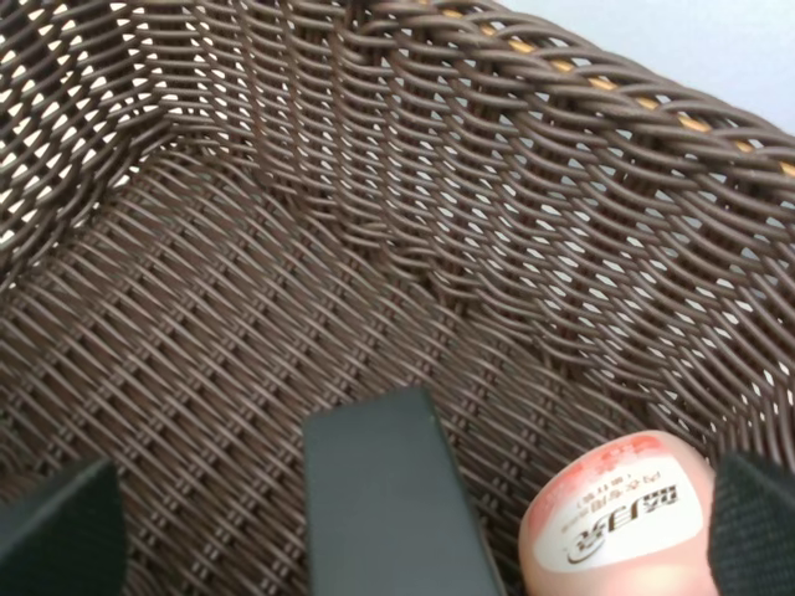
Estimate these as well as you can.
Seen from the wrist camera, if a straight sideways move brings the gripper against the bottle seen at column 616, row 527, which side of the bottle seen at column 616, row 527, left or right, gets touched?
left
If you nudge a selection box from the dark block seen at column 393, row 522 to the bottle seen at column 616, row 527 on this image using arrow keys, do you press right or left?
right
